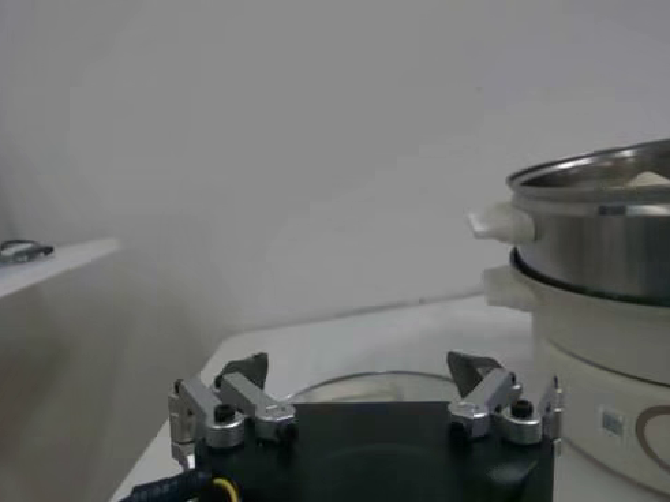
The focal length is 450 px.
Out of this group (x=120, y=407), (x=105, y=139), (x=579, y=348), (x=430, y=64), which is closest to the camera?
(x=579, y=348)

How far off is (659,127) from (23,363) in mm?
1145

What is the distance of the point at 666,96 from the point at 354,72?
464mm

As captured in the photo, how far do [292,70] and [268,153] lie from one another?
131mm

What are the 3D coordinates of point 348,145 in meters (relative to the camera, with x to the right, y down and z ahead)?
(0.021, -0.165, 0.703)

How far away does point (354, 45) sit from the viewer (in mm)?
670

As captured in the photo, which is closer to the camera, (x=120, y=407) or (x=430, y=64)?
(x=430, y=64)

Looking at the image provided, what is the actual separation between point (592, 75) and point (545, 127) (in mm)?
96

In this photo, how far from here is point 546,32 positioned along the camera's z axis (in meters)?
0.648

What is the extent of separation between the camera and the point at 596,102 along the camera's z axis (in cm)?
66.5

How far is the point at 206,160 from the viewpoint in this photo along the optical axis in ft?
2.369

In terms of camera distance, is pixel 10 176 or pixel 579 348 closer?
pixel 579 348

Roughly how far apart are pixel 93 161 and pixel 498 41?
0.661 m

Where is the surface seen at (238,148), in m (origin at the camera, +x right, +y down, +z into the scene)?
(-0.154, -0.164, 0.715)

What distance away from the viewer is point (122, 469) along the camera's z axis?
86.3cm

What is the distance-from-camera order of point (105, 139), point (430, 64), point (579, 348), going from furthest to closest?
1. point (105, 139)
2. point (430, 64)
3. point (579, 348)

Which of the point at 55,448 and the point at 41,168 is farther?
the point at 55,448

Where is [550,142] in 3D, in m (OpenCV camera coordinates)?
(0.330, -0.166, 0.683)

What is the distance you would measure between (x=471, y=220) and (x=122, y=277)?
0.630 metres

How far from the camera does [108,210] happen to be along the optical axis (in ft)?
2.461

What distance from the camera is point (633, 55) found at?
64.7 centimetres

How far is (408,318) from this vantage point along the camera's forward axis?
2.294 ft

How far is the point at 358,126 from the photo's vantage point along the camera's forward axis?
0.696m
